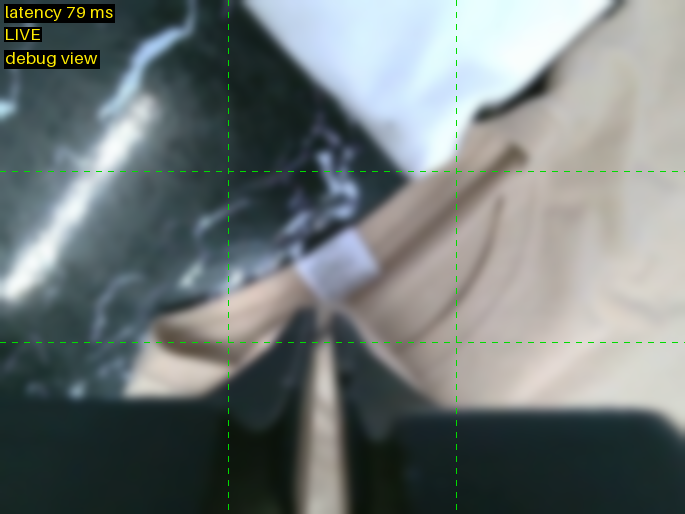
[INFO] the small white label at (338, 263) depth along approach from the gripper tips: 6.1 cm.
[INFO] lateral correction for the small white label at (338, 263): 0.5 cm right.
